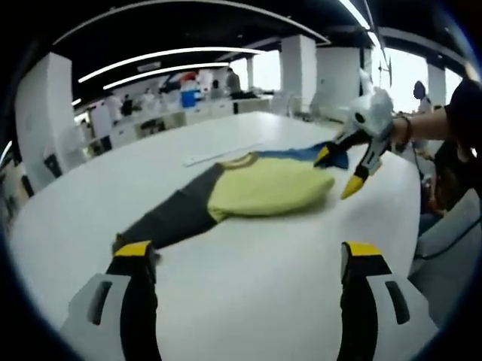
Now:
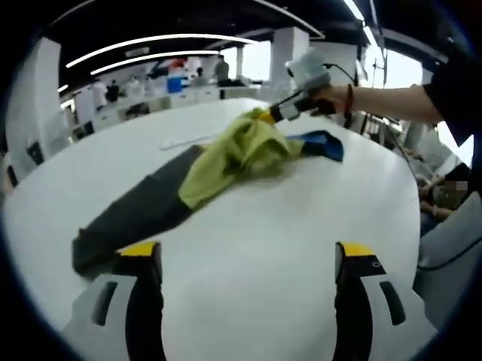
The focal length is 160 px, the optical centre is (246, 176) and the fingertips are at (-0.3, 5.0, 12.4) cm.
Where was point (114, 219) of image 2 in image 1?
[148, 229]
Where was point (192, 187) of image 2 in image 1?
[218, 201]
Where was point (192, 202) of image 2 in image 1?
[218, 215]
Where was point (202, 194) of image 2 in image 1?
[227, 207]
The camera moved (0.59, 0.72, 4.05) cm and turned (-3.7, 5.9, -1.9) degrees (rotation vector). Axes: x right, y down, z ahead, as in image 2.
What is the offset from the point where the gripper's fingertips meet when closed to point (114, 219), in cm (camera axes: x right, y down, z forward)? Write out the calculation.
Same point in image 1: (148, 229)
Lens distortion: too large to triangulate
Depth ≈ 17.2 cm
Right of the camera ≈ -20.1 cm
Down from the camera ≈ 6.6 cm
From the fingertips = (right, down, depth) - fingertips = (-20.1, 6.6, 17.2) - (-0.3, 5.0, 12.4) = (-19.8, 1.6, 4.8) cm
Would the fingertips close on that exact spot? no
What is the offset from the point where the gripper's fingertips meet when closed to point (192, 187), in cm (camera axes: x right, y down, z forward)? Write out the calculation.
Same point in image 1: (218, 201)
Lens distortion: too large to triangulate
Depth ≈ 22.9 cm
Right of the camera ≈ -8.1 cm
Down from the camera ≈ 1.7 cm
From the fingertips = (right, down, depth) - fingertips = (-8.1, 1.7, 22.9) - (-0.3, 5.0, 12.4) = (-7.8, -3.3, 10.5) cm
Would the fingertips close on that exact spot? no
